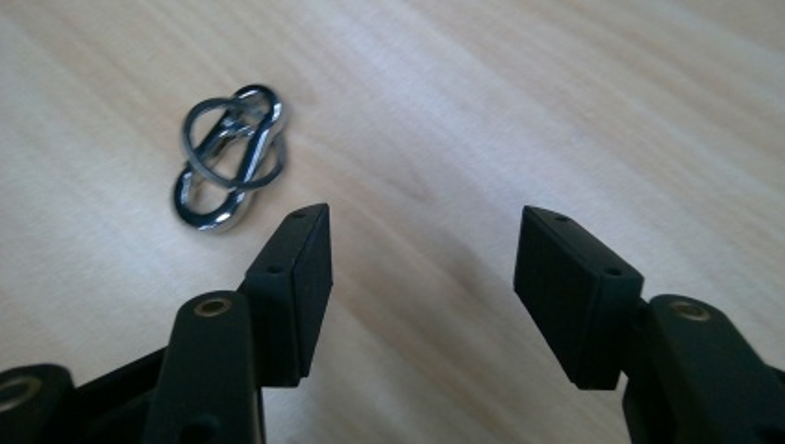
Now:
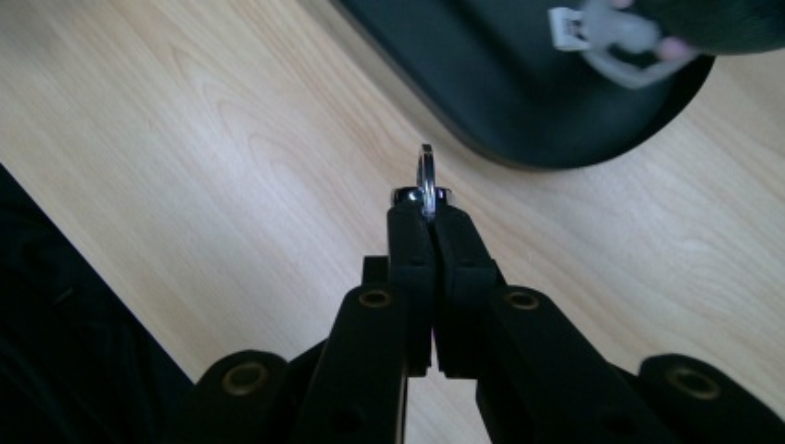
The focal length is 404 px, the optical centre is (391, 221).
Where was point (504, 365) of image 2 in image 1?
on the gripper
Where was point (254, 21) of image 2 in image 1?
out of view
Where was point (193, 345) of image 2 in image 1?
out of view
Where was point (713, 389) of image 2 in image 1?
on the gripper
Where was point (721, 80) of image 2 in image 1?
out of view
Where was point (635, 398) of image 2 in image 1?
on the gripper
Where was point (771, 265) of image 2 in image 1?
out of view
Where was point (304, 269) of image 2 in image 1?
[161, 87]
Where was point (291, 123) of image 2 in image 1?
out of view
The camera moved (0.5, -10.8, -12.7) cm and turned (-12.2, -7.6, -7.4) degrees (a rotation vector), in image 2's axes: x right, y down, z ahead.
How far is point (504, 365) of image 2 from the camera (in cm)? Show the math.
In image 1: it moves with the camera, so can't triangulate
Estimated depth ~ 6.3 cm
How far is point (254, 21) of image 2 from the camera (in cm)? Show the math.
In image 1: out of view, so can't triangulate
Estimated depth ~ 24.9 cm
